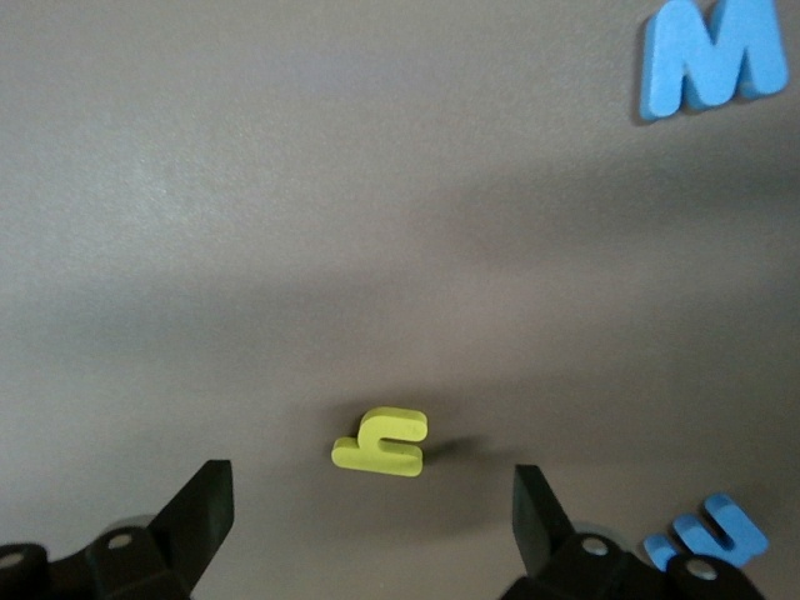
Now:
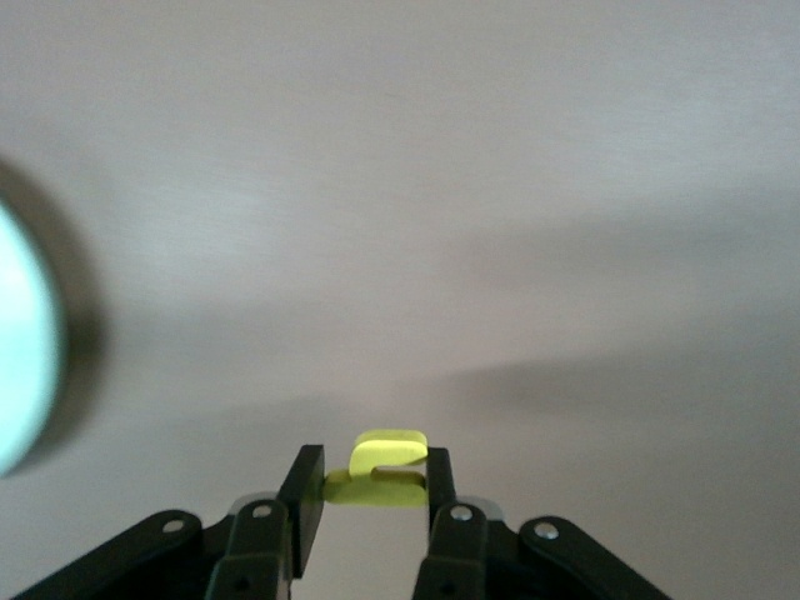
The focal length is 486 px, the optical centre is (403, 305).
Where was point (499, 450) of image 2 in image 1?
[157, 349]
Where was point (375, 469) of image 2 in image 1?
moved
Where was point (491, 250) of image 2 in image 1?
[79, 42]
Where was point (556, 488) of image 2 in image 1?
[245, 398]
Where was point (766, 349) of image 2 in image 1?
[510, 164]
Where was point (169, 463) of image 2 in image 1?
out of view
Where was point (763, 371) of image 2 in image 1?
[509, 201]
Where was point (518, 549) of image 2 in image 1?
on the gripper
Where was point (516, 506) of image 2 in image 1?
[197, 428]
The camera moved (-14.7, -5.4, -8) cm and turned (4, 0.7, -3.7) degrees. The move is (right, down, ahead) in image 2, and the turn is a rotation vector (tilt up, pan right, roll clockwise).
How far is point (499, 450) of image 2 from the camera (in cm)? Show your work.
Match in image 1: (157, 349)
Lens distortion: small
Without the rotation = (157, 349) rotated by (-4, -0.7, 3.7) degrees = (144, 367)
Parallax in x = 144 − 499 = -355 px
Pixels from centre = 144 − 403 = -259 px
Depth = (focal length × move right − pixels from centre × move ahead) / parallax = (486 × (-14.7) − (-259) × (-8)) / (-355) = (-7144.2 − 2072) / (-355) = -9216.2 / (-355) = 26.0 cm
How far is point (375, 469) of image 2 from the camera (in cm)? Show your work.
Match in image 1: it moved, so can't triangulate
Depth ≈ 14.6 cm
